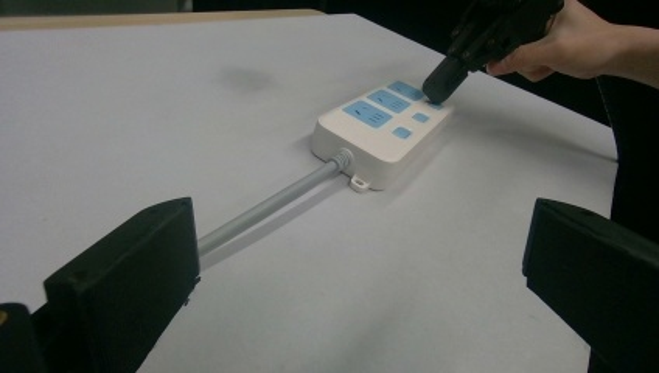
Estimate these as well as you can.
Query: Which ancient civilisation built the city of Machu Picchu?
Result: The Inca civilisation
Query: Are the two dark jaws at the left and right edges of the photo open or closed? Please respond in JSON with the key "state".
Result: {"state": "open"}
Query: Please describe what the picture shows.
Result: A white power strip with blue socket panels and a grey cable lies on a pale tabletop, while a person holds a black device against its far end and two dark gripper jaws frame the foreground.
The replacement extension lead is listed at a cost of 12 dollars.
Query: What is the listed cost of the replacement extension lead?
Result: The listed cost is 12 dollars.
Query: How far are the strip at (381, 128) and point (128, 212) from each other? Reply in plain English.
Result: approx 7.3 inches
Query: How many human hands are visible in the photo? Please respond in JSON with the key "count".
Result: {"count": 1}
